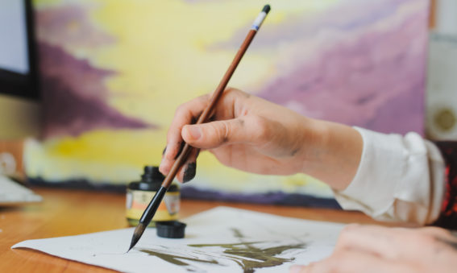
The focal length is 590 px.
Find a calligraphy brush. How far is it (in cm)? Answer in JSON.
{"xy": [200, 121], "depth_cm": 55.2}
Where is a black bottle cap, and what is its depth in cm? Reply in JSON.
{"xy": [170, 229], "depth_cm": 55.2}
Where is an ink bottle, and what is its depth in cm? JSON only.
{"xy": [147, 194], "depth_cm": 60.7}
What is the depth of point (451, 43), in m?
0.856
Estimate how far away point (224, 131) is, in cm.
52.0
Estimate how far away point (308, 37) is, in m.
0.823
